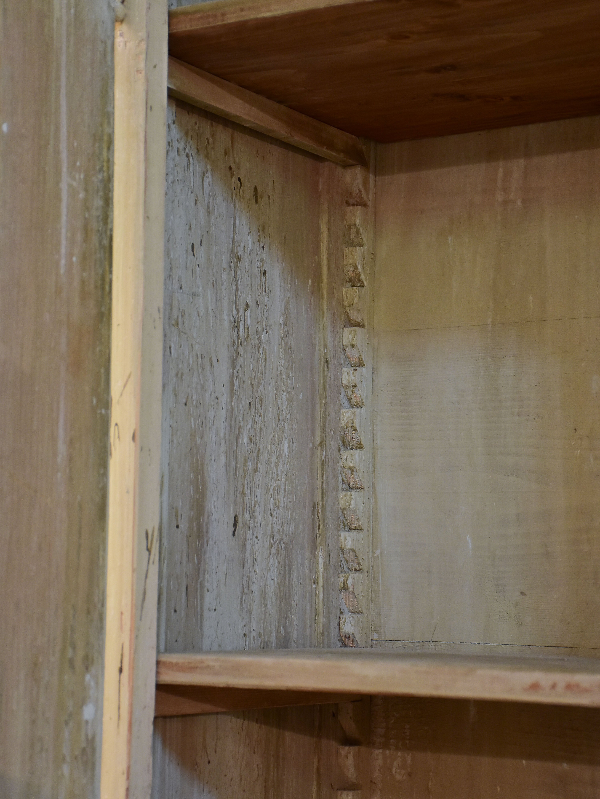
Question: Give me the width of the wooden frame rail seen at (262,115), please. In m, please.
Answer: 0.03 m

Question: what is distance between the wooden frame rail seen at (262,115) and the wood batten seen at (233,699)
[a] 0.50 m
[b] 0.98 m
[c] 0.25 m
[d] 1.93 m
Answer: [a] 0.50 m

